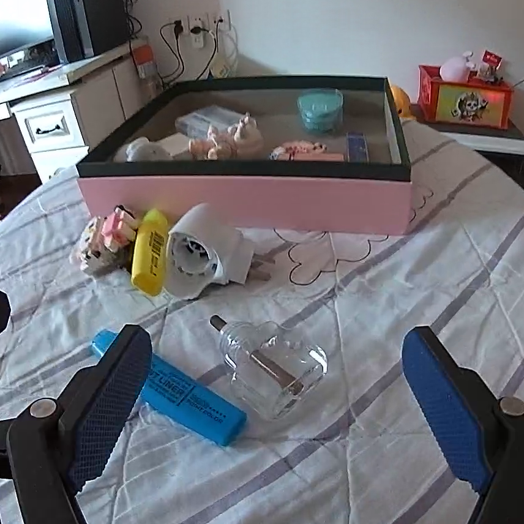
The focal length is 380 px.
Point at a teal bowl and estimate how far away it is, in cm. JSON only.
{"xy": [320, 111], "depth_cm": 40.1}
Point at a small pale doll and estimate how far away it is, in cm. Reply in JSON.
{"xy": [224, 138], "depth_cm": 33.8}
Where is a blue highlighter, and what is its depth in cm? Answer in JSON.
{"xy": [169, 389], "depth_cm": 17.6}
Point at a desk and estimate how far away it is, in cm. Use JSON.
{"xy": [37, 101], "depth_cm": 101.2}
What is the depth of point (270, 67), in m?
1.395
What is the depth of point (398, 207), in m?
0.263
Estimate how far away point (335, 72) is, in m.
1.364
